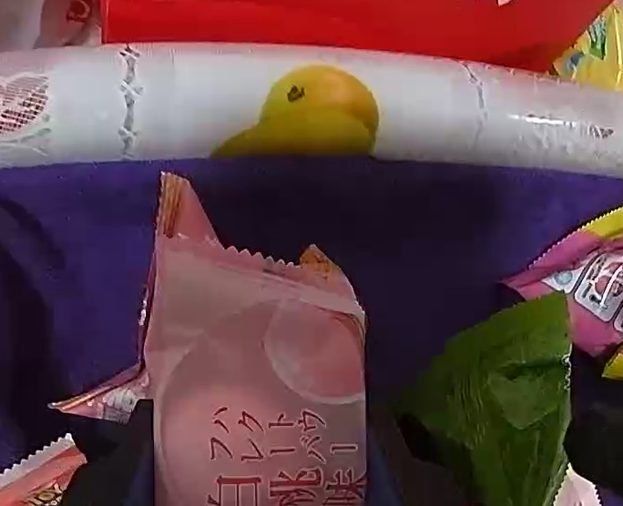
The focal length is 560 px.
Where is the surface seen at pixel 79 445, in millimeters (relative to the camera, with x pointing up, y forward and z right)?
(-55, 143, -66)

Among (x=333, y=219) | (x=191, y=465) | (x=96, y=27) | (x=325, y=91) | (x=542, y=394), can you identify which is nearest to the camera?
(x=191, y=465)

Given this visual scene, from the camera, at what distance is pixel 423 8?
20.9cm

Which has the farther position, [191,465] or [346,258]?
[346,258]

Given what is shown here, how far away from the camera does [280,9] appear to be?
20.1 centimetres

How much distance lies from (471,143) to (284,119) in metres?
0.077

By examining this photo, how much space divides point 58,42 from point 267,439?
191 millimetres

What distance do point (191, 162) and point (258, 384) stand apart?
0.087m

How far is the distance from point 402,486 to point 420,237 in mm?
143

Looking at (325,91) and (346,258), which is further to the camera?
(346,258)

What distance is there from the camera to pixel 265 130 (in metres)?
0.170

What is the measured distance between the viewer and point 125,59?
5.93 inches

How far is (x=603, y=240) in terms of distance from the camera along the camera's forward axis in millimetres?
238

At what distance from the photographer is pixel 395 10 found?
20.9cm

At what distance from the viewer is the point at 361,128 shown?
18.2 centimetres

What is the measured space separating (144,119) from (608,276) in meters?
0.186

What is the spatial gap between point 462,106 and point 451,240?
58 mm

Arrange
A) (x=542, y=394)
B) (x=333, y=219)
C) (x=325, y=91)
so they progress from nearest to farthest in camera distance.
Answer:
(x=542, y=394) → (x=325, y=91) → (x=333, y=219)

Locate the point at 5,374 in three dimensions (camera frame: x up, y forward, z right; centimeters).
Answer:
(-3.3, 13.2, -8.2)

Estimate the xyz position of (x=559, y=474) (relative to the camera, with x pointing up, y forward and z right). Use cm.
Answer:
(-6.5, 14.7, 7.6)

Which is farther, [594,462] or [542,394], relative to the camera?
[542,394]

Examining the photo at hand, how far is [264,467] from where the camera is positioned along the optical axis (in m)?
0.102

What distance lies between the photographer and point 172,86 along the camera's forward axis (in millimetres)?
155
